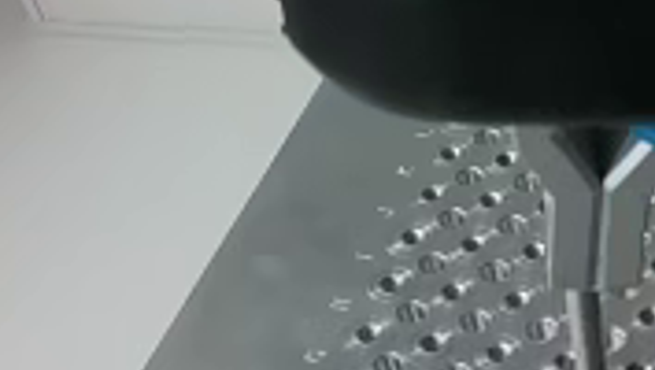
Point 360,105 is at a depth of 41.4 centimeters.
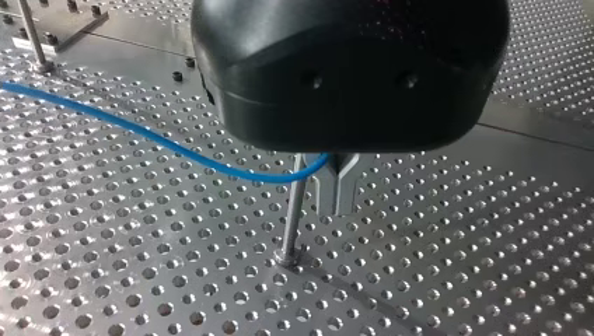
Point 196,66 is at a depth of 45.1 centimeters.
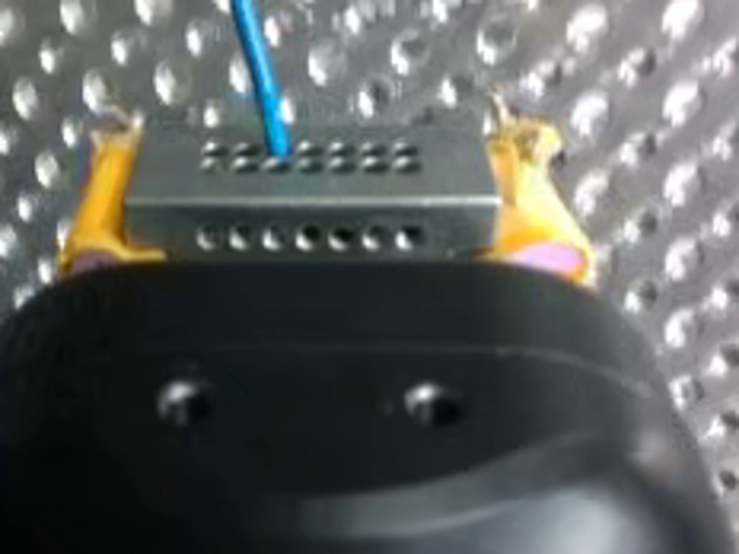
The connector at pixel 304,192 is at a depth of 11.9 centimeters.
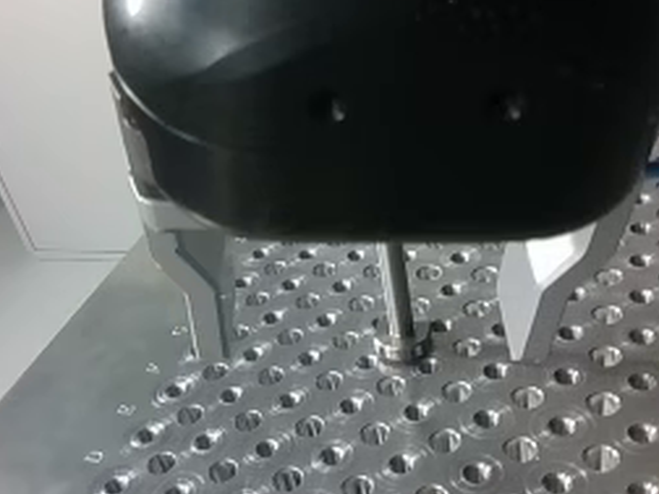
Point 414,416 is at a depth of 23.0 centimeters.
